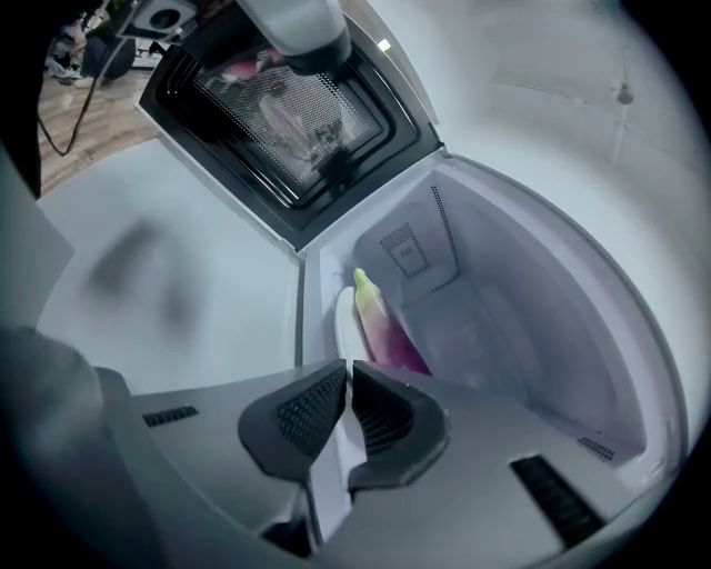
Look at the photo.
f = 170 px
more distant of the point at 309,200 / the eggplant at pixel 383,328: The point at 309,200
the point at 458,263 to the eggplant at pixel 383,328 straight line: 10 inches
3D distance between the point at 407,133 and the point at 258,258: 9 inches
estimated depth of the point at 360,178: 7 inches
